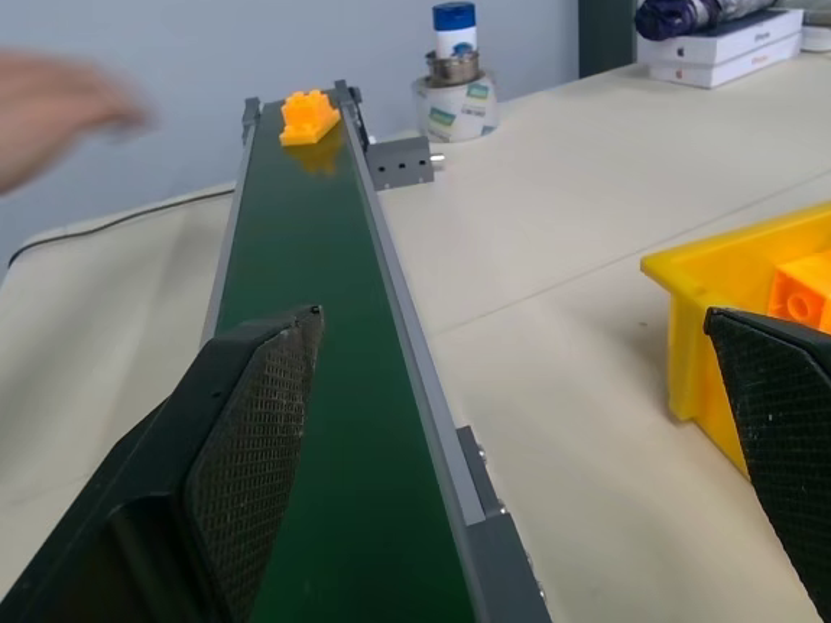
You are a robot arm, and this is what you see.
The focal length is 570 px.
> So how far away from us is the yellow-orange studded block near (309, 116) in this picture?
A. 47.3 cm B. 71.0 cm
A.
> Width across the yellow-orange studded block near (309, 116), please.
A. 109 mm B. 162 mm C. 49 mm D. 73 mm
C.
